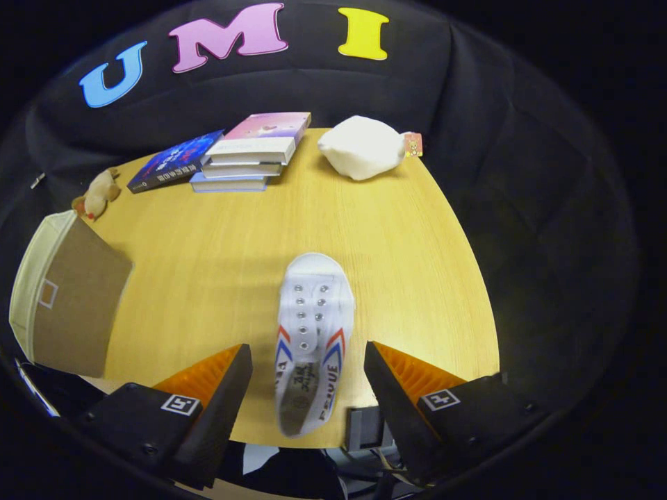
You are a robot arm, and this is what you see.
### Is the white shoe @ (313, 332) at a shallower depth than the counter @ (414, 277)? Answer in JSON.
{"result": true}

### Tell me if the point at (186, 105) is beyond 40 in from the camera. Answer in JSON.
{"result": false}

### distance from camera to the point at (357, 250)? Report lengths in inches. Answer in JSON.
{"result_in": 13.1}

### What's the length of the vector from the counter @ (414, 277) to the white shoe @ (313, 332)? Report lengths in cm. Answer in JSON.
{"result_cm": 16.7}

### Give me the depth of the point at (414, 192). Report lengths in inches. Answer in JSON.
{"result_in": 17.1}

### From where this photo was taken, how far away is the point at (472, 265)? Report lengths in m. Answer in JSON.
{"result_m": 0.319}

